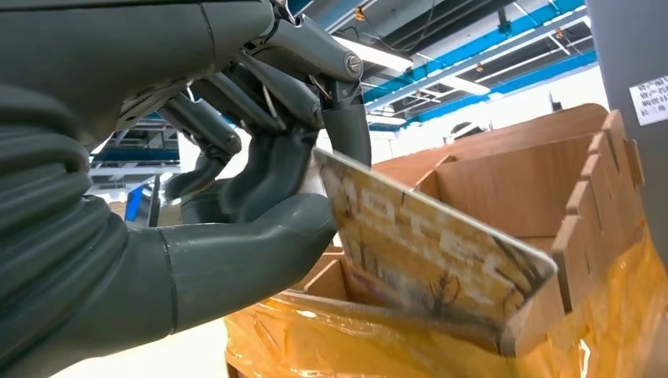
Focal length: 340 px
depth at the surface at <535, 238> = 172 millimeters
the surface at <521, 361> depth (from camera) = 71 millimeters
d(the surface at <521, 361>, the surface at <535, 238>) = 119 millimeters
